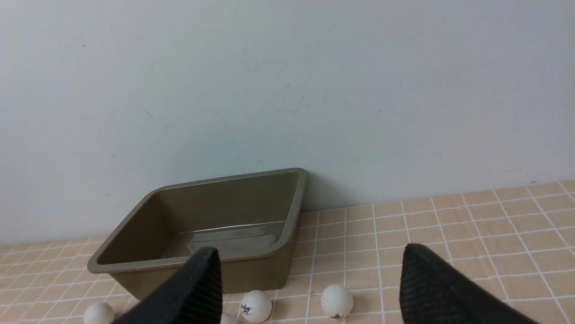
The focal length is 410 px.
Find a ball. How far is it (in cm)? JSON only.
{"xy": [336, 296], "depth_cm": 48.9}
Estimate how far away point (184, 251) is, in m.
0.714
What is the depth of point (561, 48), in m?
0.552
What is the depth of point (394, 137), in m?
0.650
